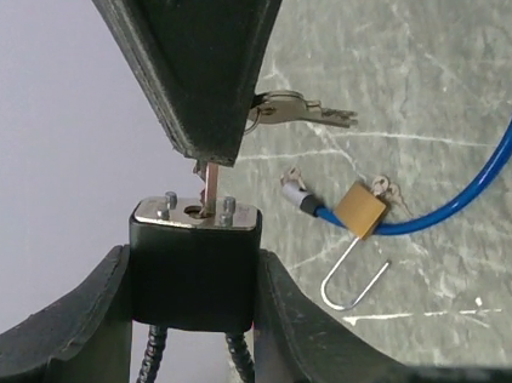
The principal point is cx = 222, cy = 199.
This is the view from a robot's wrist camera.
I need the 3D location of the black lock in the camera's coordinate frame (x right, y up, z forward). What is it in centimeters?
(-0.7, -1.4, 13.1)
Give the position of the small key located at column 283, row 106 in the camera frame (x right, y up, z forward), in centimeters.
(1.5, 2.4, 13.3)
